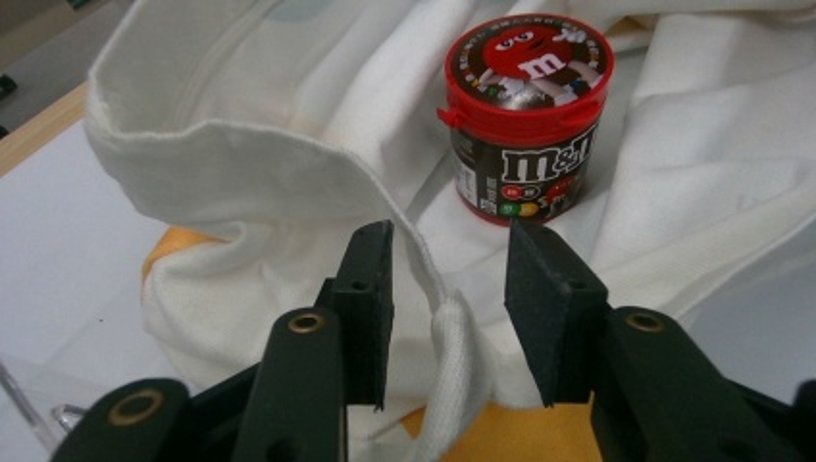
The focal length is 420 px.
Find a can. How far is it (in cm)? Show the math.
Location: (532, 62)
Edges: (448, 99), (593, 135)
Size in the image = √((593 - 448)² + (135 - 99)²) = 149 px
Actual size ≈ 5.9 cm
Distance = focal length · actual size / size in the image = 420 · 5.9 / 149 = 16.6 cm
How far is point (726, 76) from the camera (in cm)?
19.0
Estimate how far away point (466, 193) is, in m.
0.203
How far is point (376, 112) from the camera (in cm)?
19.3
